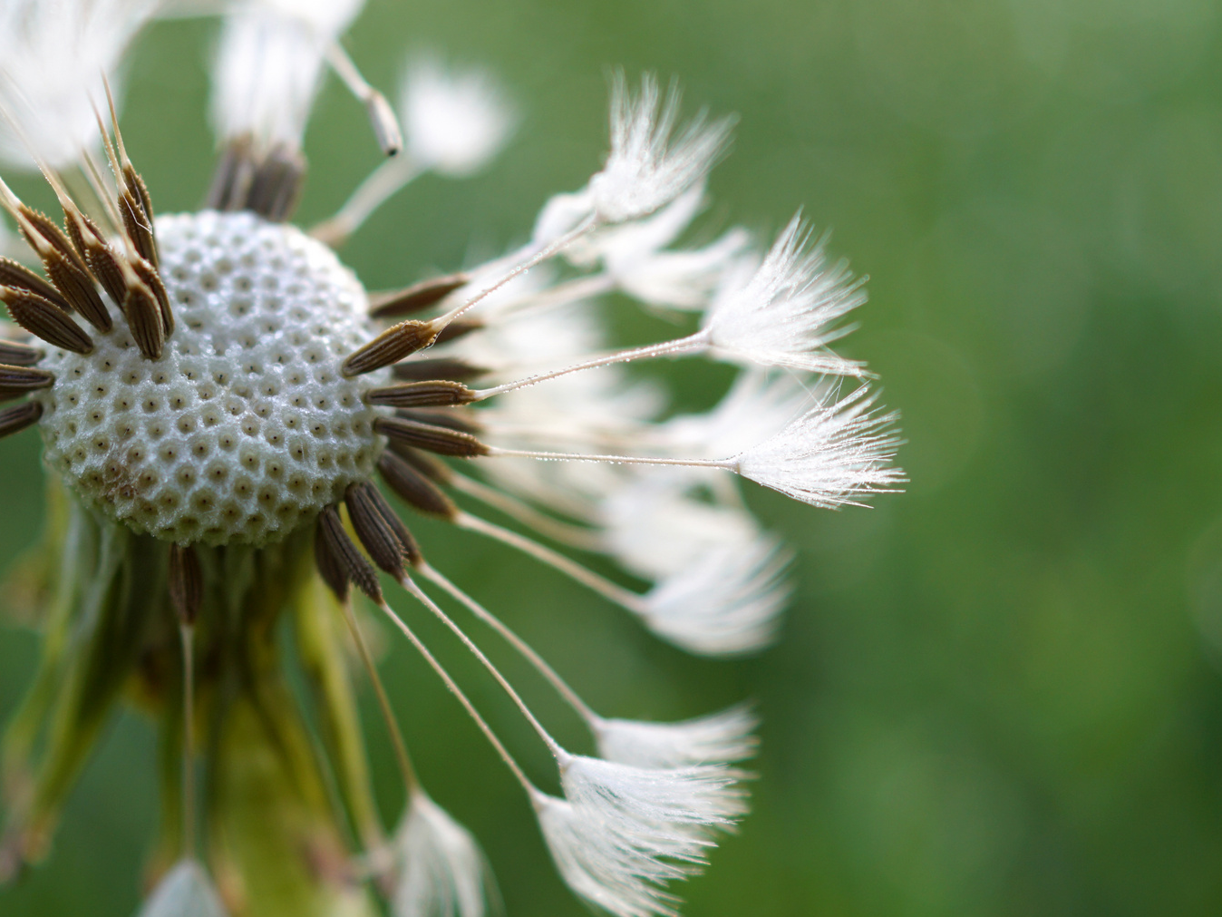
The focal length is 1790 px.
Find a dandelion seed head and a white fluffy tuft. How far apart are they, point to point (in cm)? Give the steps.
Dandelion seed head: at (221, 391), depth ≈ 5.7 cm
White fluffy tuft: at (635, 830), depth ≈ 5.9 cm
Difference across the image ≈ 2.0 cm
Depth difference = 5.9 - 5.7 = 0.2 cm
Straight-line distance = √(difference across the image² + depth difference²) = √(2.0² + 0.2²) = 2.0 cm
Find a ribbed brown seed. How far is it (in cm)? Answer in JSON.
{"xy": [431, 438], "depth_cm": 6.0}
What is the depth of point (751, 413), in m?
0.072
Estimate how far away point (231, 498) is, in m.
0.056
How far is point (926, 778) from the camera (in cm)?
8.2
